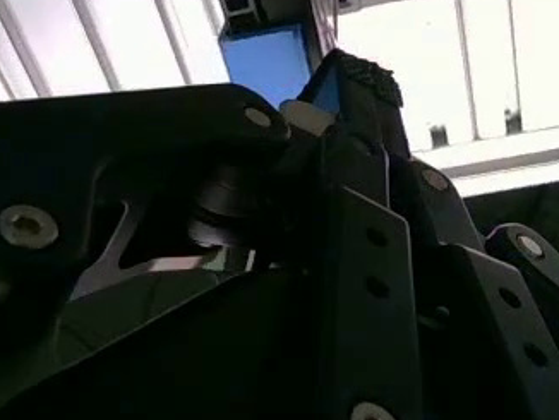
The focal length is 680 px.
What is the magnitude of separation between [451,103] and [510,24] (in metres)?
0.05

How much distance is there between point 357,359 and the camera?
7.3 cm

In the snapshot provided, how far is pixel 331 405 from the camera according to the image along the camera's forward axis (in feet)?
0.22

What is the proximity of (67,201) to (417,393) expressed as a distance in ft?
0.14

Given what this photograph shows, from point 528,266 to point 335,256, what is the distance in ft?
0.14

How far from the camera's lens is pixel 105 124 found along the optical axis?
93mm

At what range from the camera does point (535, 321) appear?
0.09 meters

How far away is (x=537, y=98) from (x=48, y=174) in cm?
31.3

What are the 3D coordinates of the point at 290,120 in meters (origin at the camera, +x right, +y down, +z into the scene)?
(0.002, -0.016, 0.124)

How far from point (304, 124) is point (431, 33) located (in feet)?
0.74

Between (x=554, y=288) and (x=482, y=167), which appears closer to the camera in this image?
(x=554, y=288)

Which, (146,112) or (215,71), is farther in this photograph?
(215,71)

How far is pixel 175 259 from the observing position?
109 millimetres

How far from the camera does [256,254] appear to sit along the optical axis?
11.3 cm

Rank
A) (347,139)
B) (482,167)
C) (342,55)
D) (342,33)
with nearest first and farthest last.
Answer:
(347,139) < (342,55) < (342,33) < (482,167)

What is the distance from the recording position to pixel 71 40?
34.2 centimetres

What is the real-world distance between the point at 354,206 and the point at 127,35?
0.27 m

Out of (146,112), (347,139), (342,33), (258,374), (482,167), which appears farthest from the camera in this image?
(482,167)

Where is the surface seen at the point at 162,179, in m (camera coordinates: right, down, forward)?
(-0.017, -0.005, 0.099)

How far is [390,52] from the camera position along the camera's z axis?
0.34m

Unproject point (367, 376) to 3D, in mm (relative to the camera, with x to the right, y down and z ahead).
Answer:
(9, 17, 72)

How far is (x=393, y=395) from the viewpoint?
7.1 cm

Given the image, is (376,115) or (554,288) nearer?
(554,288)
